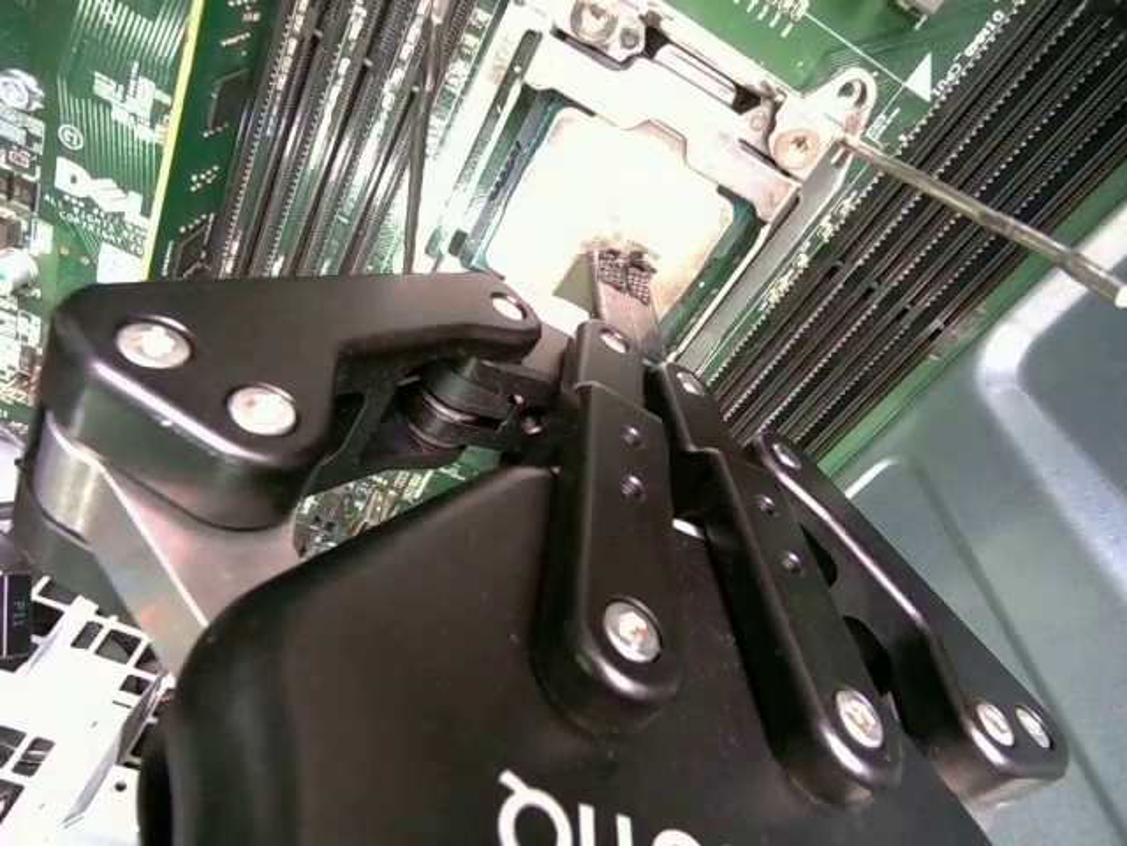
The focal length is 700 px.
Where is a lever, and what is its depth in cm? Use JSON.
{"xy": [987, 219], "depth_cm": 9.9}
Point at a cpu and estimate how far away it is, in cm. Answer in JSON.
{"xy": [590, 196], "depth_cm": 14.3}
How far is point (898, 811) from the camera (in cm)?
7.3
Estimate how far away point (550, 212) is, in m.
0.146
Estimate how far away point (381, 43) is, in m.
0.133
